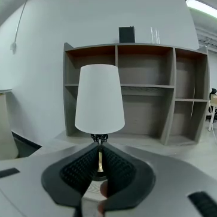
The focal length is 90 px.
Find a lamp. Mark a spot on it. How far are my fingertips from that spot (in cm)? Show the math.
Where the fingertips would meet: at (94, 141), depth: about 10.7 cm
Lamp: at (100, 98), depth: about 21.4 cm
Forward = object depth - fingertip depth = 21.4 - 10.7 = 10.7 cm
Right of the fingertips: about 0.8 cm
Down from the fingertips: about -5.3 cm
Total distance = sqrt(forward^2 + right^2 + down^2) = sqrt(10.7^2 + 0.8^2 + (-5.3)^2) = 12.0 cm
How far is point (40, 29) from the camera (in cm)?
67.9
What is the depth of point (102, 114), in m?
0.213
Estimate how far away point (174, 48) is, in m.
0.350
